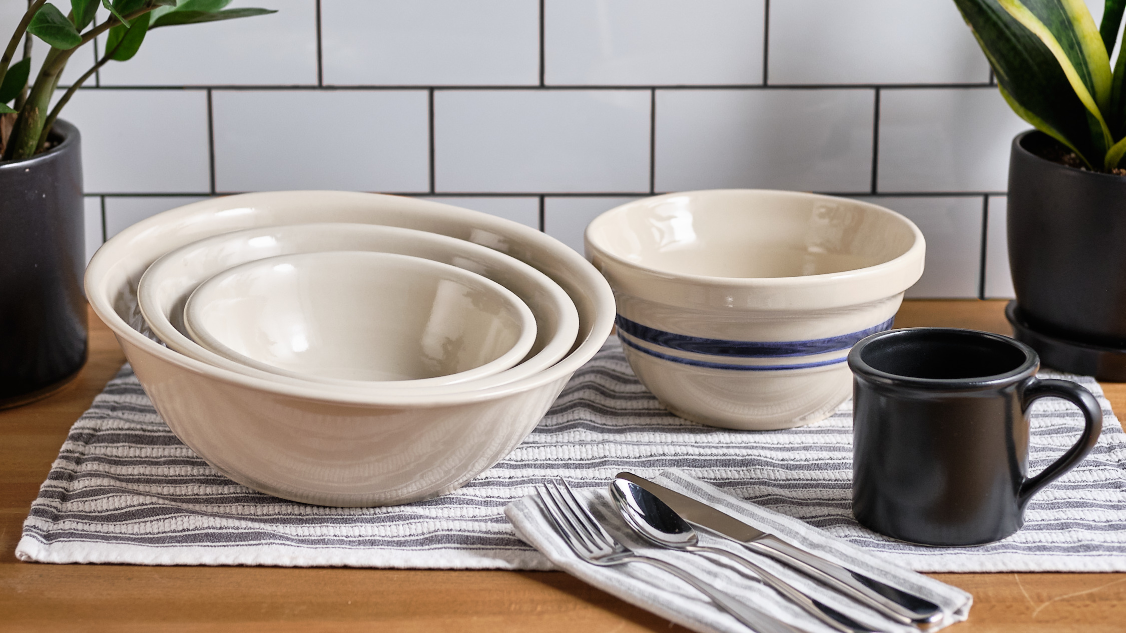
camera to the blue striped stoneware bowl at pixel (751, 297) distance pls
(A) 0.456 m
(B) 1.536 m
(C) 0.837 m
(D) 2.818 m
C

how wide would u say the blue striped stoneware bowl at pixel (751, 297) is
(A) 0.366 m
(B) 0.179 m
B

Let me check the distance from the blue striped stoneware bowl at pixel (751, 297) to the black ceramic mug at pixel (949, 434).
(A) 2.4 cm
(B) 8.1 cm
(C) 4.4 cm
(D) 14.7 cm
D

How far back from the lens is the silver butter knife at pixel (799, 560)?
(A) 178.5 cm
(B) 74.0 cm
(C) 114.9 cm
B

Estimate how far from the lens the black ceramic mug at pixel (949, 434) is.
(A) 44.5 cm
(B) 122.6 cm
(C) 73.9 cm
C

